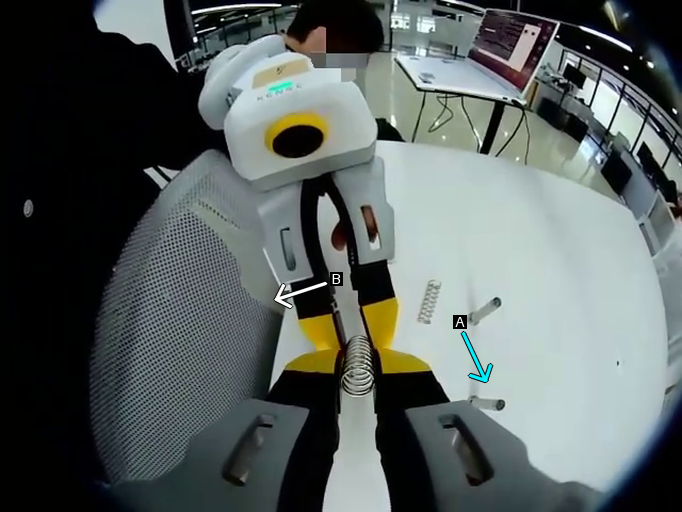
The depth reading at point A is 19 centimetres.
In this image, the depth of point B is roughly 27 centimetres.
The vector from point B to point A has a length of 27 centimetres.
